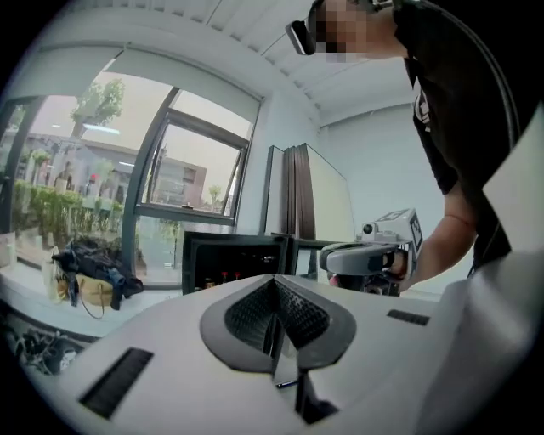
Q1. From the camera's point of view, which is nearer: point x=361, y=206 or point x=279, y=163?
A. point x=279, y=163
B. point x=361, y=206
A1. A. point x=279, y=163

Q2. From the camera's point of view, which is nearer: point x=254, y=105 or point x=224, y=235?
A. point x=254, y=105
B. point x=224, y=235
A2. B. point x=224, y=235

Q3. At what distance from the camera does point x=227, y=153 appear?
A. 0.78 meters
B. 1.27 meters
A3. B. 1.27 meters

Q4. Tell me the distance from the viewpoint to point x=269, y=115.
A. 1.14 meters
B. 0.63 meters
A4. A. 1.14 meters

